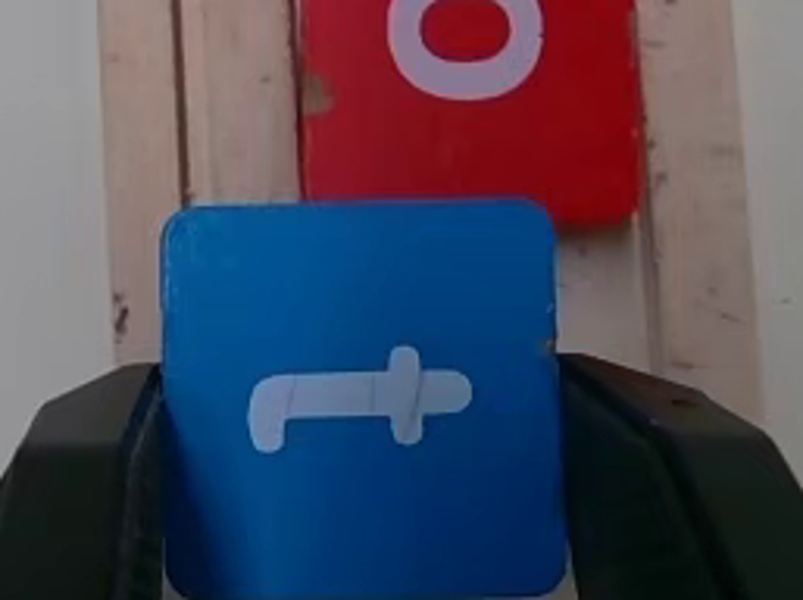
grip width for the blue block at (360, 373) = 3.0 centimeters
